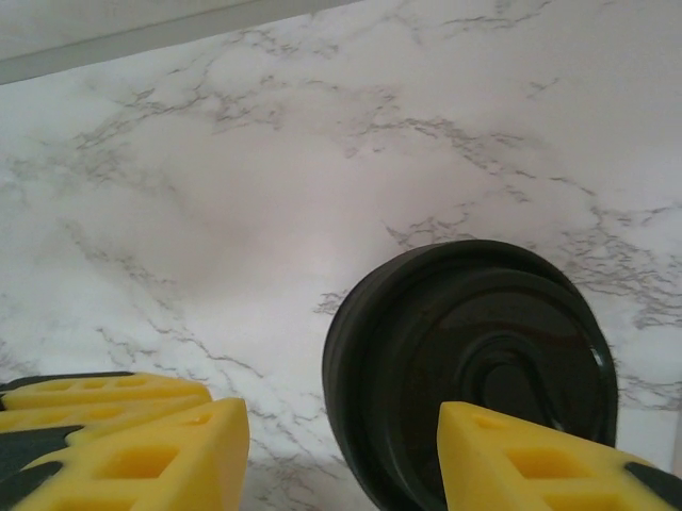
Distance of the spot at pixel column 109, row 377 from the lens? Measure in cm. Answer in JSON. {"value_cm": 15.1}
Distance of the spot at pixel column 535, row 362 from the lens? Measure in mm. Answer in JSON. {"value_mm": 108}
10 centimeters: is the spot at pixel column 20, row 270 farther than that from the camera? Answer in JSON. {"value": true}
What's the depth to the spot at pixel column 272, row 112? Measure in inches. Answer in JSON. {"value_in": 9.5}
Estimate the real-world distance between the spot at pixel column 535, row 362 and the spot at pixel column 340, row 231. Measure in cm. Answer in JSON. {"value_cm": 13.2}
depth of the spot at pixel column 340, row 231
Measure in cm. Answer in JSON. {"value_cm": 22.3}
